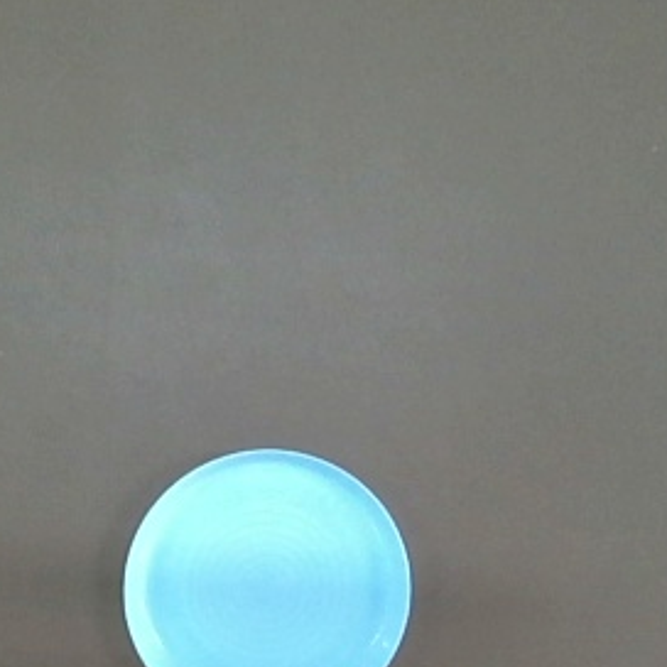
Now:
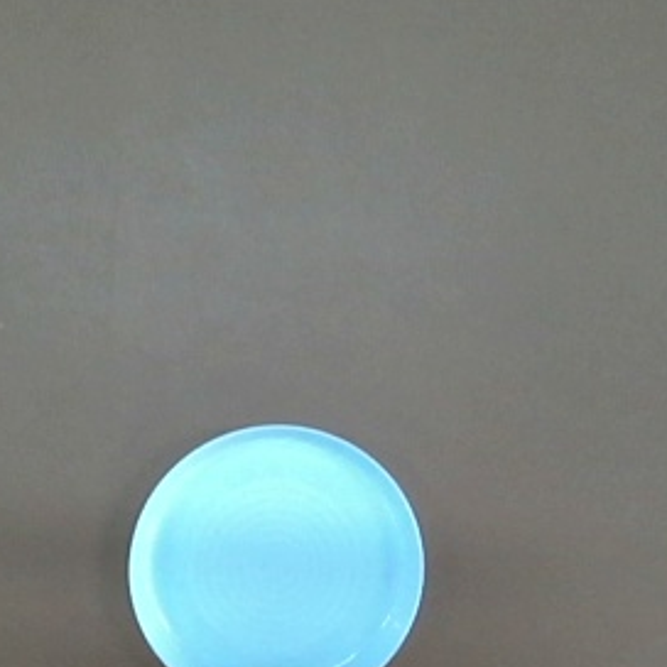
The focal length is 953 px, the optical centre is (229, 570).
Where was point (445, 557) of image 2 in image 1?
[431, 577]
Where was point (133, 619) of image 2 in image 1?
[128, 638]
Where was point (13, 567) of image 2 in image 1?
[11, 587]
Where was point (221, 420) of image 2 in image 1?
[214, 445]
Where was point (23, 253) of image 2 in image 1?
[22, 284]
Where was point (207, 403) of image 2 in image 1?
[199, 428]
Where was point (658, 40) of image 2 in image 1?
[630, 82]
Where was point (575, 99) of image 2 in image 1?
[551, 137]
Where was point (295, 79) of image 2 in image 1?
[284, 119]
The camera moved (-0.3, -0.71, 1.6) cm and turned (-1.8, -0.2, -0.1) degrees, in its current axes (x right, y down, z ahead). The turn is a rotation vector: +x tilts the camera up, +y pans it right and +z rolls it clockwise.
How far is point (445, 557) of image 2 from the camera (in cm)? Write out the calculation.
Same point in image 1: (431, 577)
Lens distortion: small
With the camera's turn undone = (431, 577) rotated by (1.8, 0.2, 0.1) degrees = (435, 547)
Disparity in x = 435 - 445 = -10 px
Pixels from centre = 435 - 229 = 206 px
Depth = (focal length · move right - pixels from centre · move ahead) / disparity = (953 · (-0.3) - 206 · 1.6) / (-10) = (-285.9 - 329.6) / (-10) = -615.5 / (-10) = 61.5 cm
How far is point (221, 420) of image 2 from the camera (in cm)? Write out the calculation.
Same point in image 1: (214, 445)
Lens distortion: small
With the camera's turn undone = (214, 445) rotated by (1.8, 0.2, 0.1) degrees = (218, 414)
Disparity in y = 414 - 420 = -6 px, too small to triangulate
Estimated depth ≈ 58.9 cm
